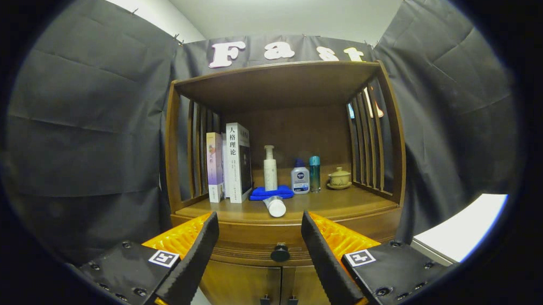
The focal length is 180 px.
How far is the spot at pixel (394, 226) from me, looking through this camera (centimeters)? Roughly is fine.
~29 cm
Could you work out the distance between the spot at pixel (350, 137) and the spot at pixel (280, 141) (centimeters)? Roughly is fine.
~27 cm
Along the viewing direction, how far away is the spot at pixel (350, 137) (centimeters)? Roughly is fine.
~63 cm
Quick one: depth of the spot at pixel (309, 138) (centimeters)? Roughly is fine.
~67 cm
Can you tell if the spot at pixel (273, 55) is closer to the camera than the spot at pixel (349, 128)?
Nope
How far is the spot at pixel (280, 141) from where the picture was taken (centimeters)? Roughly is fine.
~68 cm
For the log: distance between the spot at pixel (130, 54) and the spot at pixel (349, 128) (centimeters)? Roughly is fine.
~132 cm
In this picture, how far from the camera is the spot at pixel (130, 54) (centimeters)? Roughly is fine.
~64 cm
